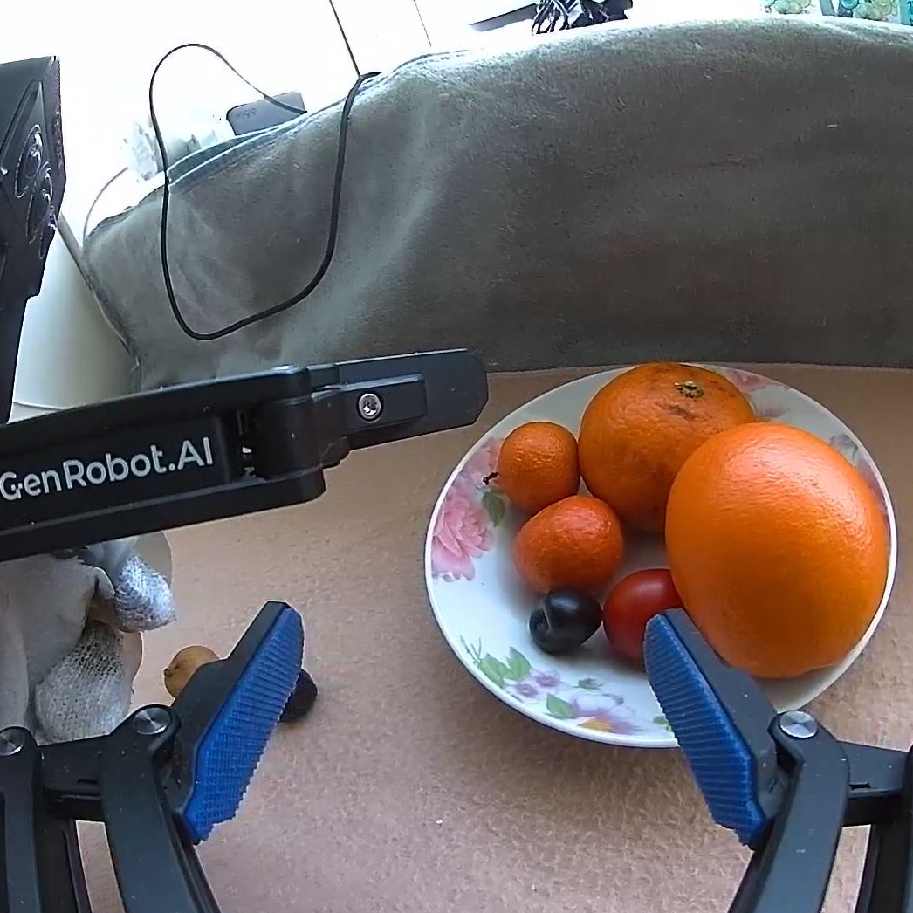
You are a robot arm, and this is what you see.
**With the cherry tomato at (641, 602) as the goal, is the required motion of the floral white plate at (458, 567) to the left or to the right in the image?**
Right

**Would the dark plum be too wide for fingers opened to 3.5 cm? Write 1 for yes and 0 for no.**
0

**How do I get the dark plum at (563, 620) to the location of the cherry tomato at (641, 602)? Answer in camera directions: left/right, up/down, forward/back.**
2.5 cm to the right, 0.6 cm up, 0.4 cm back

